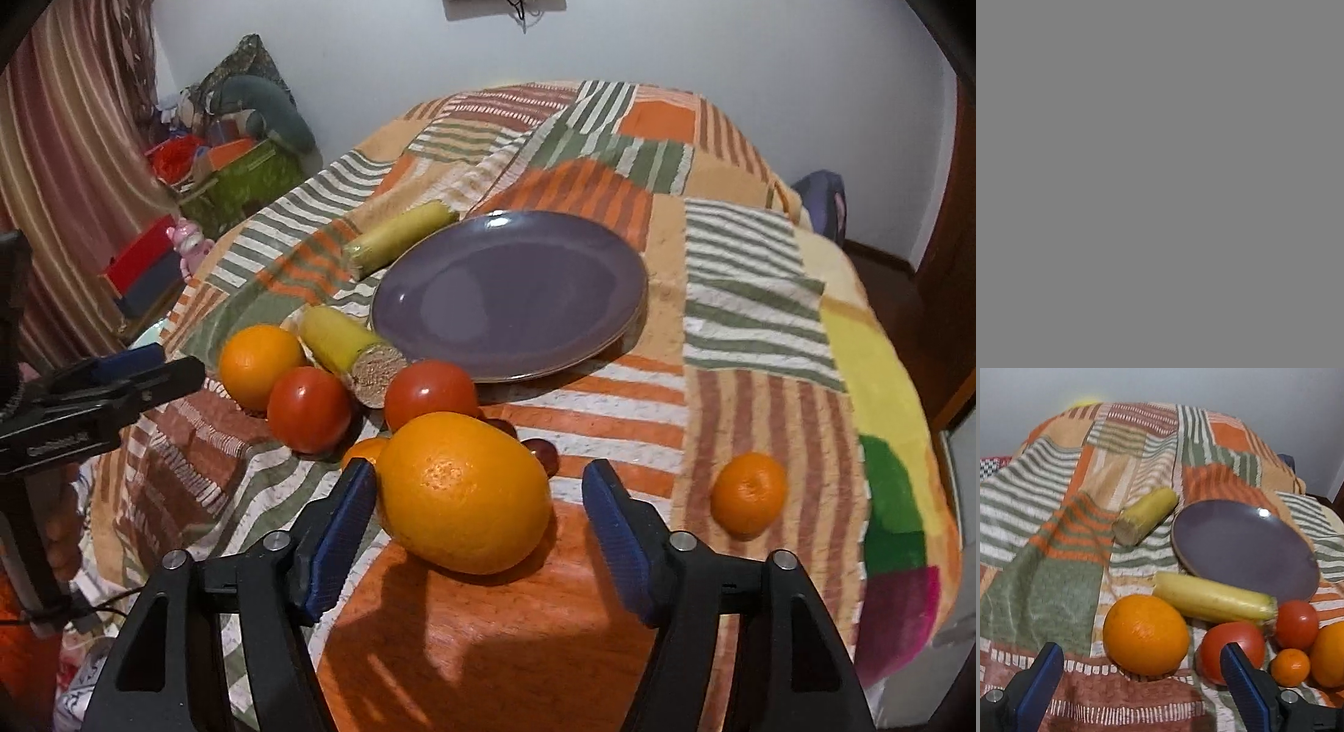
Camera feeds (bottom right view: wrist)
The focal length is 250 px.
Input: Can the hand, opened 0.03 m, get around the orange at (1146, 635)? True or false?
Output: false
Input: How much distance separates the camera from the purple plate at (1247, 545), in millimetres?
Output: From the lens, the purple plate at (1247, 545) is about 293 mm away.
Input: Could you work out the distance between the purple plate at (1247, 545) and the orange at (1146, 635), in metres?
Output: The orange at (1146, 635) lies at a distance from the purple plate at (1247, 545) of about 0.207 m.
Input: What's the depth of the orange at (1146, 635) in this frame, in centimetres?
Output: The orange at (1146, 635) has a depth from the camera of 15.4 cm.
